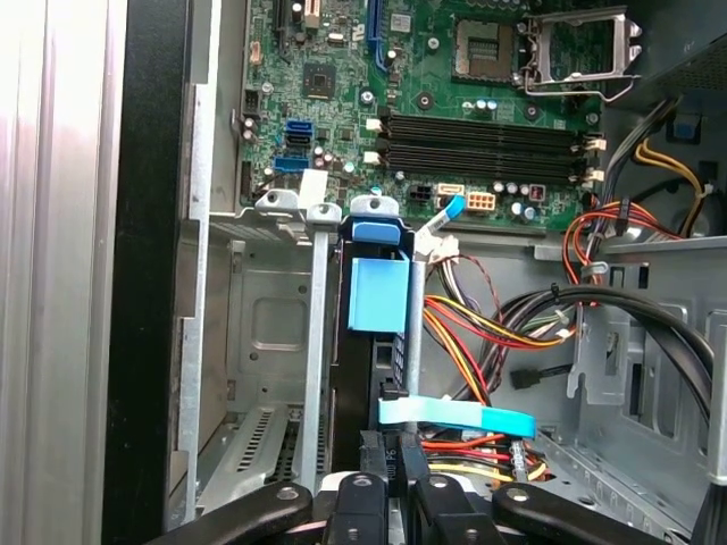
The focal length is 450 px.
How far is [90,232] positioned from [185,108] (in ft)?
0.702

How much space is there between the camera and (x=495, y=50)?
304 mm

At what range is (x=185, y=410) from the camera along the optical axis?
14.7 cm

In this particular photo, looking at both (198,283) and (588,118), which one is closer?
(198,283)

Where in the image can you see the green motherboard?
[454, 126]

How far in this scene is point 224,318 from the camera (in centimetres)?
29.2

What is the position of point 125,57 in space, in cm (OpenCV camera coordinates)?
(-7.4, -6.9, 13.8)

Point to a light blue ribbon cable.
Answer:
[460, 417]

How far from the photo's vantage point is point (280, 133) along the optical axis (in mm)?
294

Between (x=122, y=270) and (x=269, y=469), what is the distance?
117mm

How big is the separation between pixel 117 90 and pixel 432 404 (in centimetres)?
29.8

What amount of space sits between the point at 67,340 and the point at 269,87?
0.221 meters

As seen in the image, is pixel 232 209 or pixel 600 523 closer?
pixel 600 523

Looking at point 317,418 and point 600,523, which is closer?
point 600,523

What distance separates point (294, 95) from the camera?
0.295 m

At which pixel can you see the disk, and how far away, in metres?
(377, 298), 0.163 metres

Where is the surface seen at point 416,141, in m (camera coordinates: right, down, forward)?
(0.035, -0.091, 0.299)

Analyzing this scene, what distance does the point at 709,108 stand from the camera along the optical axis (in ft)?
1.029

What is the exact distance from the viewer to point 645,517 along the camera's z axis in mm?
207

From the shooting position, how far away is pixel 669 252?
24.1 centimetres
